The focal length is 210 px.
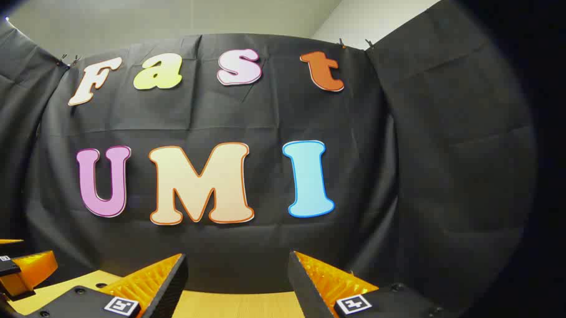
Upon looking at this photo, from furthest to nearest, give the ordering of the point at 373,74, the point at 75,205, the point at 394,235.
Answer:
the point at 373,74
the point at 394,235
the point at 75,205

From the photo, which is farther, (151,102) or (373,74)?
(373,74)

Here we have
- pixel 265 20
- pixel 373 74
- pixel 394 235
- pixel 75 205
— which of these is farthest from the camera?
pixel 265 20

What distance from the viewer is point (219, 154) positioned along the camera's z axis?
0.658m

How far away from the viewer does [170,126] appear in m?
0.653

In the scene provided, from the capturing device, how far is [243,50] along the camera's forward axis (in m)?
0.884

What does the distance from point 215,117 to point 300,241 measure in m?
0.606

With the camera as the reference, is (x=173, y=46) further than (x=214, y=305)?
Yes

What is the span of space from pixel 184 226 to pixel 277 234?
31.2cm

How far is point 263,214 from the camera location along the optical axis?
2.076 feet

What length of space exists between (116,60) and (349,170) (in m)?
1.202

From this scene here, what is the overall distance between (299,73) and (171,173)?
76.3 cm

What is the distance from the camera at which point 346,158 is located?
76.5 cm

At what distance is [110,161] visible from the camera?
0.526 m

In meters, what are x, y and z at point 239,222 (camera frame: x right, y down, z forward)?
(-0.135, 0.235, 0.608)

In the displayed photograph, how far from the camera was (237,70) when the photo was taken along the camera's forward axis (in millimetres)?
832

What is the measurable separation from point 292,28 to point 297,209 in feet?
6.022

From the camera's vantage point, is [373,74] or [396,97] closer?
[396,97]

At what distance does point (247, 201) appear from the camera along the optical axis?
63.6 centimetres

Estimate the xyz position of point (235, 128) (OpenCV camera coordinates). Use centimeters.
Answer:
(-17.3, -13.0, 71.7)

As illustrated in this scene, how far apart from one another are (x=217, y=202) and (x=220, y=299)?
1.355 feet

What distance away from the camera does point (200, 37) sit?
80.9cm

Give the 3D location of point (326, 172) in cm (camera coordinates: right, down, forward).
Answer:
(16.4, 5.5, 72.4)
